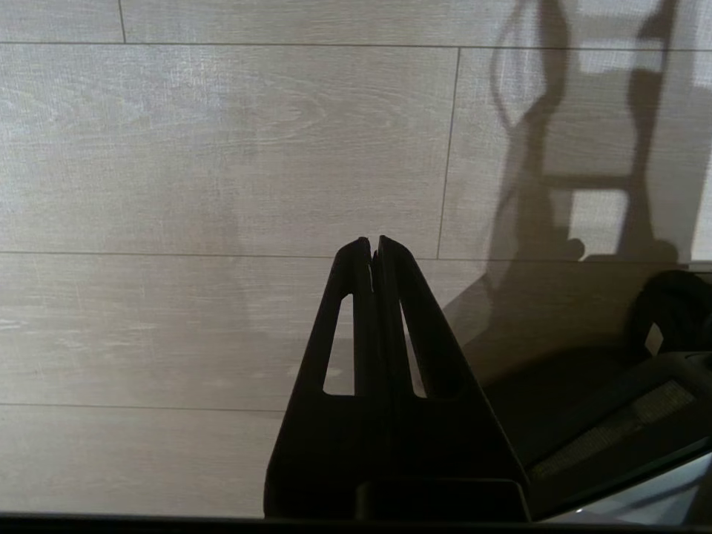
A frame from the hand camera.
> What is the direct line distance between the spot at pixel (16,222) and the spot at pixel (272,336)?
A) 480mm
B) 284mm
B) 284mm
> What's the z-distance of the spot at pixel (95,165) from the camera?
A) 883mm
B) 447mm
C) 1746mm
B) 447mm
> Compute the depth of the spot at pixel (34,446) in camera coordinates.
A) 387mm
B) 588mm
B) 588mm
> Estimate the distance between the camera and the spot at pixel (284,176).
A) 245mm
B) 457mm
B) 457mm
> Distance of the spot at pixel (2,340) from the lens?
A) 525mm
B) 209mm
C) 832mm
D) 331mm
A) 525mm
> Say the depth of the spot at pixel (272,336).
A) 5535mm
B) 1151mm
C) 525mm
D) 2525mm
C) 525mm
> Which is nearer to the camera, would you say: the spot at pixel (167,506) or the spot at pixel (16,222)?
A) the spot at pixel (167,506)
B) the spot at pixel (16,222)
B) the spot at pixel (16,222)
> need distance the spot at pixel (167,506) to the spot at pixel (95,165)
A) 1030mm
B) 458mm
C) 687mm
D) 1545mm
B) 458mm
